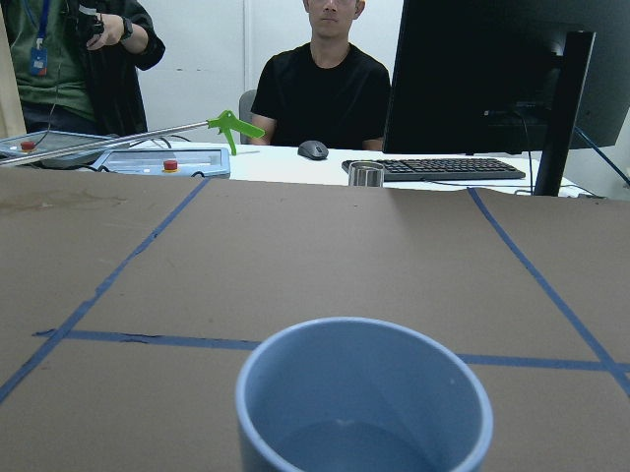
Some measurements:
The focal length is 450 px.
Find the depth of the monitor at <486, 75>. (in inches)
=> Around 28.9in.
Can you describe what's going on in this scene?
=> A brown work surface marked with blue lines has a light blue, open container in the foreground. Behind it, a person in a black T-shirt sits at a white desk with computer equipment, while another person stands to the left. A long tool with a green handle lies across the left side.
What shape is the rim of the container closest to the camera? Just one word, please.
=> Round
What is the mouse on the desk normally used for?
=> It is used to move the pointer and click on things on a computer screen.
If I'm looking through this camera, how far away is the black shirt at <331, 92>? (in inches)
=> Around 59.1in.
